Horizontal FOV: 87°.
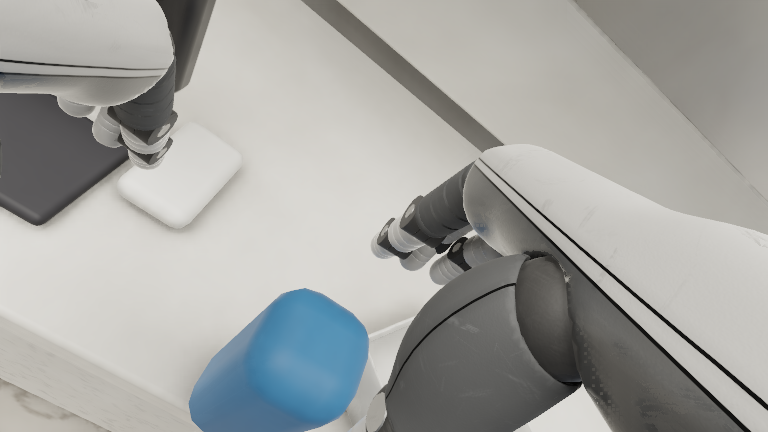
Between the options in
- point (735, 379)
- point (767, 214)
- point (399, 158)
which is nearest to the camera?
point (735, 379)

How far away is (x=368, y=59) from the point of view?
0.937m

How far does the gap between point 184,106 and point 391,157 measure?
0.377 meters

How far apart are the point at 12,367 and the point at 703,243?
3.632ft

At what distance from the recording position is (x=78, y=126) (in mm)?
469

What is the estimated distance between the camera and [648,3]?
895 millimetres

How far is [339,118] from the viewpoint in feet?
2.529

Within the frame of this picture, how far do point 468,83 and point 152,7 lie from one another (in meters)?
0.840

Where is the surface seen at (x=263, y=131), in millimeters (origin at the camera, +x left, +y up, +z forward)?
(193, 135, 646)

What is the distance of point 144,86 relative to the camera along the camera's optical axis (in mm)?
143

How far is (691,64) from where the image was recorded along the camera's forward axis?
3.114 feet

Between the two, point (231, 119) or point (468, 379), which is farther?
point (231, 119)

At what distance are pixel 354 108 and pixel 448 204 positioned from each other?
66.3 cm

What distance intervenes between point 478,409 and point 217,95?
2.109ft

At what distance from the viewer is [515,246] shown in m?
0.120

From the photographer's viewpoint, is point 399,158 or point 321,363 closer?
point 321,363

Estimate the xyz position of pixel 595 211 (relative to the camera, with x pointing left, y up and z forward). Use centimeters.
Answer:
(-5.1, 0.1, 9.8)

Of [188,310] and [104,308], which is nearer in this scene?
[104,308]

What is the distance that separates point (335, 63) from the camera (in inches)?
33.61

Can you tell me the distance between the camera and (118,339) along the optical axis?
40.3 cm

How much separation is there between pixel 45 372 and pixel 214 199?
53.8 centimetres

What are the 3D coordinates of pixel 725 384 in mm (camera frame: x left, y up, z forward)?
(-53, -26, 62)

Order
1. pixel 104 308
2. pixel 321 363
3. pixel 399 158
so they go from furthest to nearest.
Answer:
pixel 399 158
pixel 104 308
pixel 321 363
